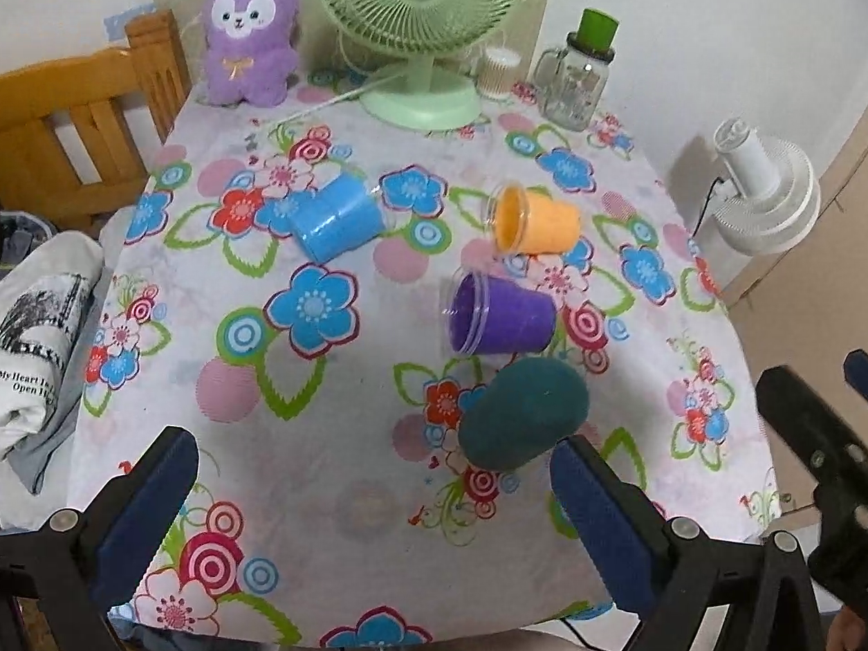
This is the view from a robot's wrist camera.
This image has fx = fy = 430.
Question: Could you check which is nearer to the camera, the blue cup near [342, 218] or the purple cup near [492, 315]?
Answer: That would be the purple cup.

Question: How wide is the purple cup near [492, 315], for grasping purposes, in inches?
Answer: About 2.3 inches across.

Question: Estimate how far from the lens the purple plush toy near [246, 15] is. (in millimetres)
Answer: Close to 441 millimetres.

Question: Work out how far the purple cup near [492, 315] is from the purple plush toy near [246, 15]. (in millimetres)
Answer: Just about 480 millimetres.

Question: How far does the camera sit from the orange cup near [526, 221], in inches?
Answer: About 14.2 inches.

